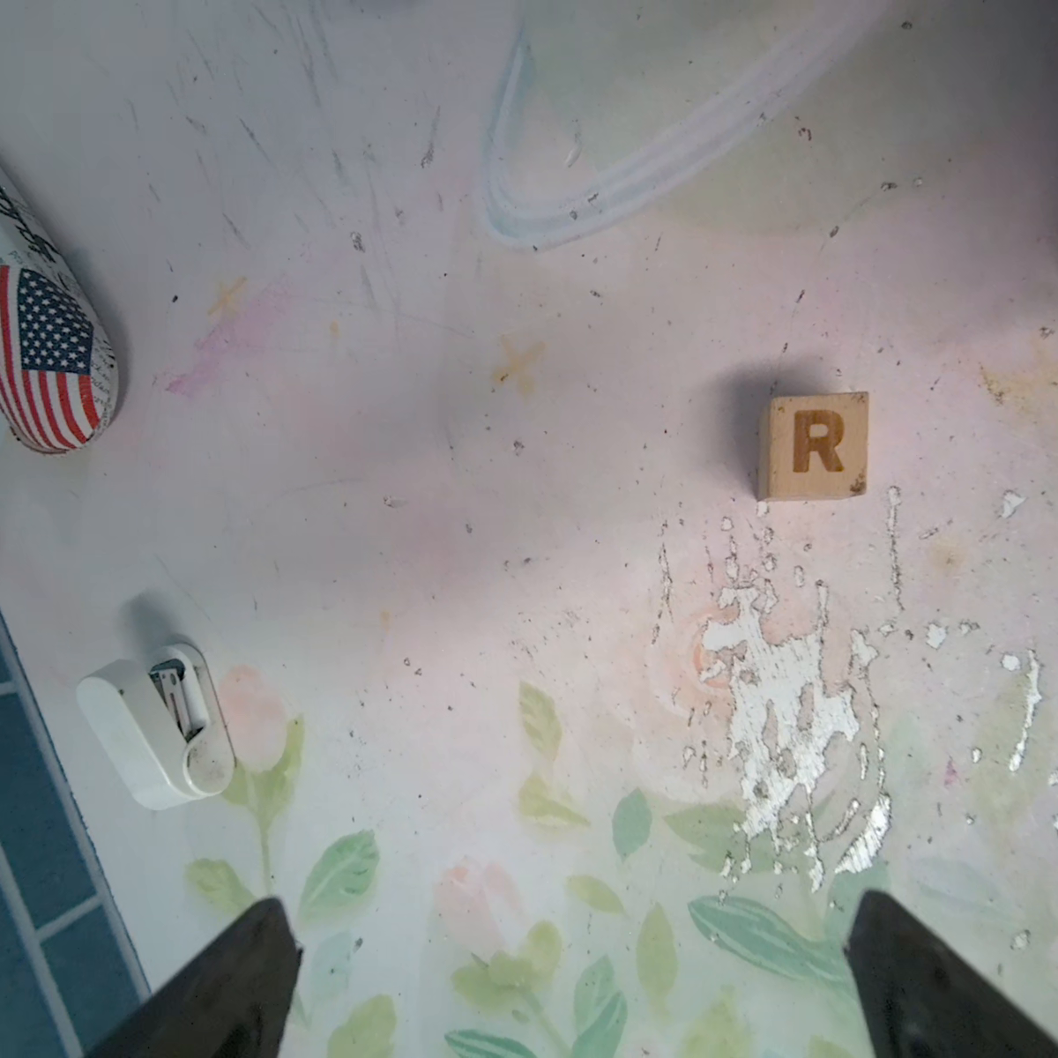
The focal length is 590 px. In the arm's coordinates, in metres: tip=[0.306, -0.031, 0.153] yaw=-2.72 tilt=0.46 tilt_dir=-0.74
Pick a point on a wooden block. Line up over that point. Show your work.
Wooden block: pixel (815, 431)
Going straight down, the gripper lands at: (640, 682)
Gap right in the image ≈ 0.058 m
Gap up in the image ≈ 0.085 m
Image right, in the arm's axes = (cos(yaw), sin(yaw)) = (cos(-2.72), sin(-2.72)) = (-0.912, -0.409)
Image up, in the arm's axes = (-sin(yaw), cos(yaw)) = (0.409, -0.912)
Move = gap right · image right + gap up · image up = 0.058 · (-0.912, -0.409) + 0.085 · (0.409, -0.912) = (-0.018, -0.101) m
Goal = tip + move = (0.306, -0.031) + (-0.018, -0.101) = (0.288, -0.132) m
Distance to move = √((-0.018)² + (-0.101)²) = 0.103 m
Lined up already (within 0.02 m)? 0.103 ≥ 0.02, so no
